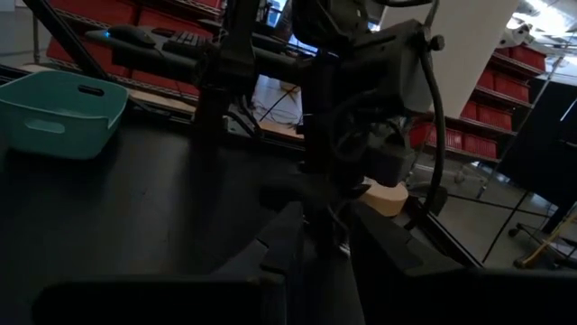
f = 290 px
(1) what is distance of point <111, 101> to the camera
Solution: Approximately 447mm
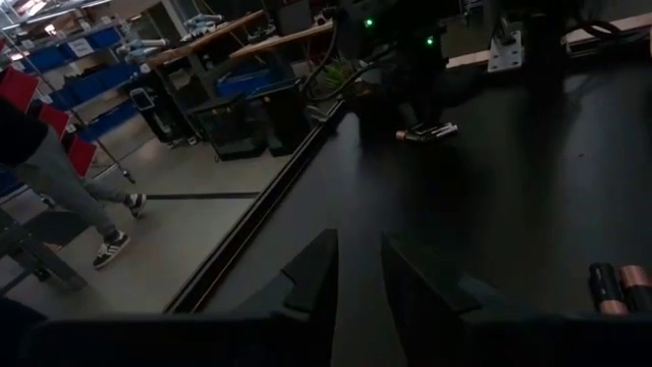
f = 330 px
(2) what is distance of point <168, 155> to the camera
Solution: Approximately 3783mm
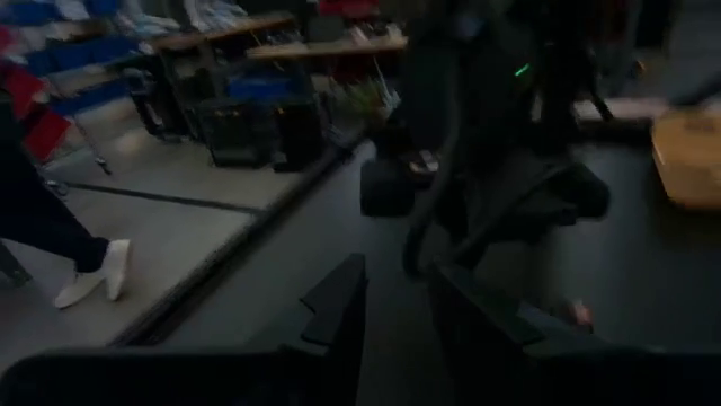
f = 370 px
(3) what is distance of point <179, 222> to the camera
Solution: Approximately 2298mm
